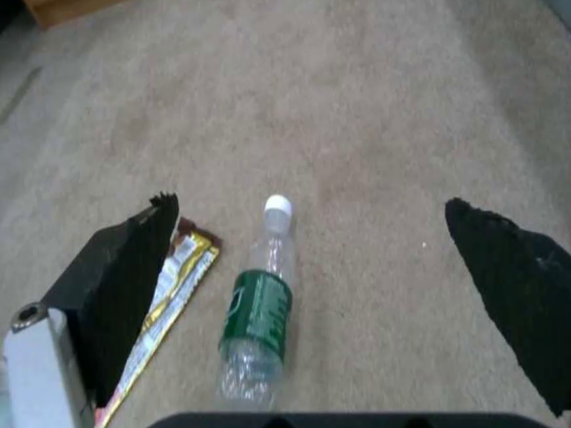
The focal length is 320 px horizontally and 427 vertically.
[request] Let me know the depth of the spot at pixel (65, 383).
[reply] 5.8 centimeters
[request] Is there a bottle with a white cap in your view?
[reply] Yes, there is a clear bottle with a white cap in view.
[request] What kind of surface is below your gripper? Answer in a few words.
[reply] A beige carpeted floor
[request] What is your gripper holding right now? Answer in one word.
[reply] Nothing
